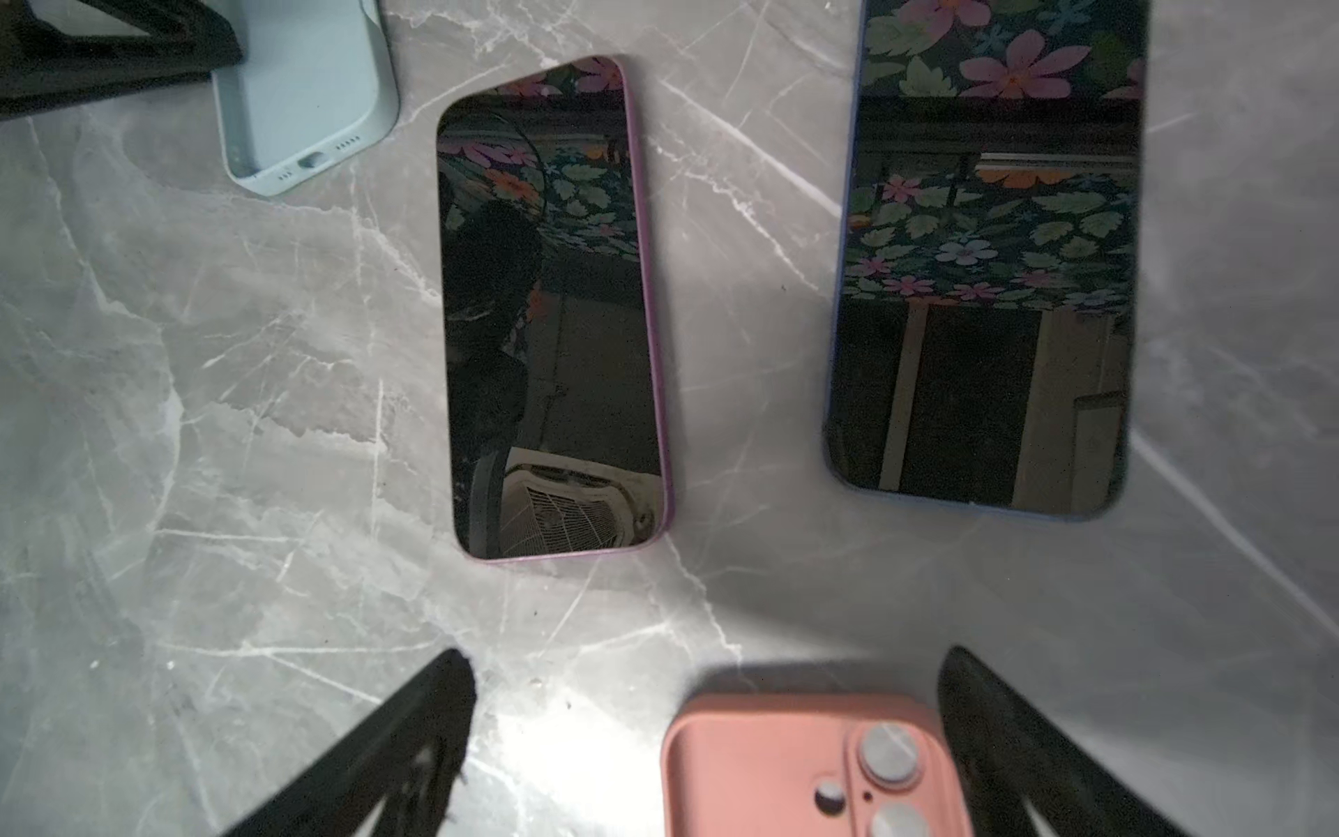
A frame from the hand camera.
<question>How long is the pink-edged phone at pixel (551,312) from one end to the other (centimeters)?</question>
<answer>14.7 centimeters</answer>
<question>Quick check: how far is the salmon case at pixel (797,768) from the blue-edged phone at pixel (987,275) (centimeters)?</question>
<answer>13.1 centimeters</answer>
